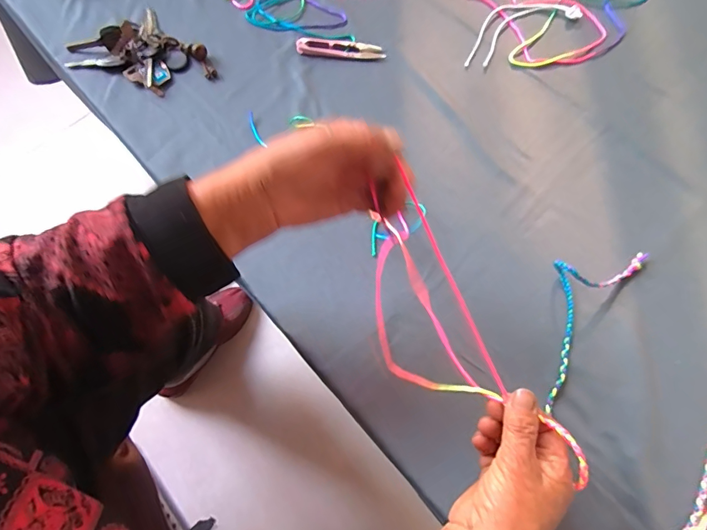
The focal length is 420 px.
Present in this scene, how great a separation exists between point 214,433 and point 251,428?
6.7 centimetres

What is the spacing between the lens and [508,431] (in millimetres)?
294

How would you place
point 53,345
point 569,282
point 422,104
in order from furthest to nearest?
point 422,104 → point 569,282 → point 53,345

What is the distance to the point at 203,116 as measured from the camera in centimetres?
47.7

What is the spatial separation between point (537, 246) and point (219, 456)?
669mm

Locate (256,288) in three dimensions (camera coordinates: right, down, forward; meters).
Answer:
(-0.095, 0.023, 0.407)

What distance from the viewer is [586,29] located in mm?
514

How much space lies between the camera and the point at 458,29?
1.669 ft

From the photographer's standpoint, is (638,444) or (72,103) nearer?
(638,444)

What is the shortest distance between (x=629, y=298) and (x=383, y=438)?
0.272m

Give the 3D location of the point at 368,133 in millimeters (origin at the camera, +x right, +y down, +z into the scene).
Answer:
(10, -85, 267)

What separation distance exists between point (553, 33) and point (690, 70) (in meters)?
0.163

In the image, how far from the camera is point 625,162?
1.475 feet

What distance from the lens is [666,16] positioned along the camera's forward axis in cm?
52.8

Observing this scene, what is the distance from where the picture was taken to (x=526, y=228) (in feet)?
1.406

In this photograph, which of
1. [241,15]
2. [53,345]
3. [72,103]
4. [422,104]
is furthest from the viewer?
[72,103]

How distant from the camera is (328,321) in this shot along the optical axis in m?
0.396

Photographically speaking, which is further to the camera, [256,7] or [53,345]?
[256,7]

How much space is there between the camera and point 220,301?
79.8 centimetres

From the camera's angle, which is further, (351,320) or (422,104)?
(422,104)

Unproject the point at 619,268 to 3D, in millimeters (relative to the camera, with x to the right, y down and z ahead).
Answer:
(263, 3, 413)

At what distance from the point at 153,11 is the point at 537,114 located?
485 mm

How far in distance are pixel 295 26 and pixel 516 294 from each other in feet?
1.352
